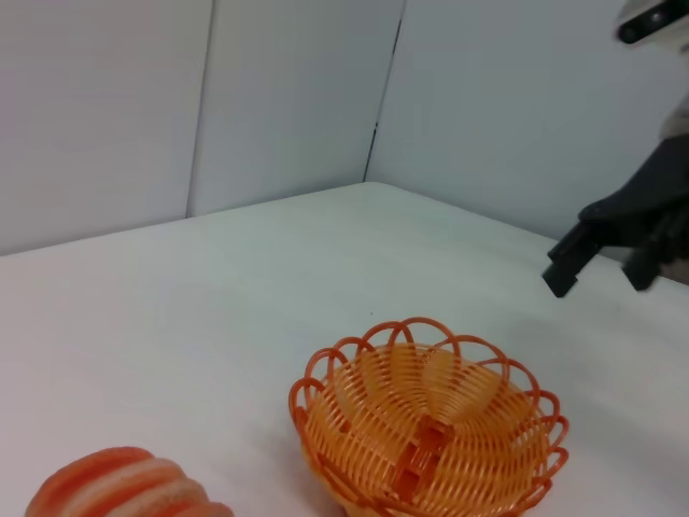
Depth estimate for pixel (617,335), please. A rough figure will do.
Approx. 575 mm
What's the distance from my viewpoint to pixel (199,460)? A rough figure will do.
Approx. 315 mm
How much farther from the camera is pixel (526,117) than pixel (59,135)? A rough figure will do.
Approx. 355 mm
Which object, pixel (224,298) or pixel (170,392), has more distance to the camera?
Pixel (224,298)
